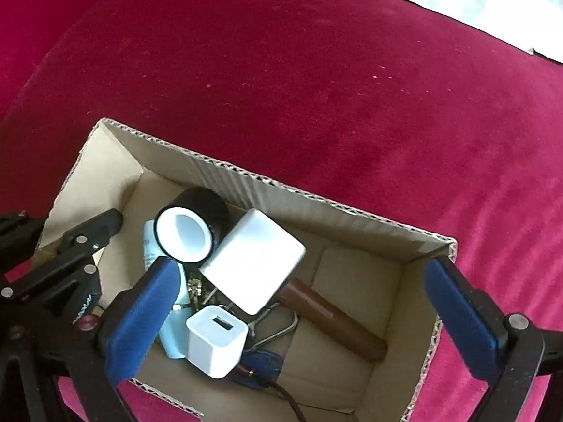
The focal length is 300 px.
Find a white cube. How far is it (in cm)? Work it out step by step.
Pixel: (255, 268)
Edges: (224, 237), (281, 284)
Apparent size = √((281 − 224)² + (284 − 237)²) = 74 px
True size ≈ 4.1 cm
Depth = focal length × true size / apparent size = 300 × 4.1 / 74 = 16.6 cm
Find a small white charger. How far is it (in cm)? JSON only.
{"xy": [216, 340], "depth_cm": 12.9}
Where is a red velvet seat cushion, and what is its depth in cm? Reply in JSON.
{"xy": [407, 108], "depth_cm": 22.7}
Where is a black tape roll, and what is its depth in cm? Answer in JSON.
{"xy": [192, 224], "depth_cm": 14.8}
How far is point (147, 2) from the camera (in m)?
0.294
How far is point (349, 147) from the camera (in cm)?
21.3
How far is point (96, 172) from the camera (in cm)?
14.9
